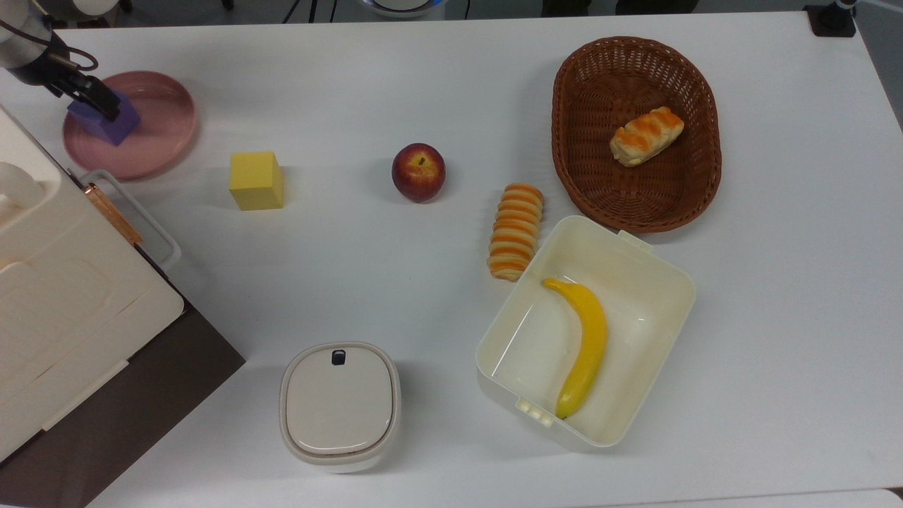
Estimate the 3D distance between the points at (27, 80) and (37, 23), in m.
0.087
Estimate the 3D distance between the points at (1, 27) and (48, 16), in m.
0.066
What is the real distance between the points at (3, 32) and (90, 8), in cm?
12.0
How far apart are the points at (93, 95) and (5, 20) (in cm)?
14.6
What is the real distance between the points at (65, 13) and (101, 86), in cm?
18.4
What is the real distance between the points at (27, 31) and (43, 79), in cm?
8.4
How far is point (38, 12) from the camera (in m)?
0.744
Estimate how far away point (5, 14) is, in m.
0.691
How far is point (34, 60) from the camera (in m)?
0.766
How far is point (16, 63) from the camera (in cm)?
74.3
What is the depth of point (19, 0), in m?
0.708
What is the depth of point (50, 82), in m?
0.803
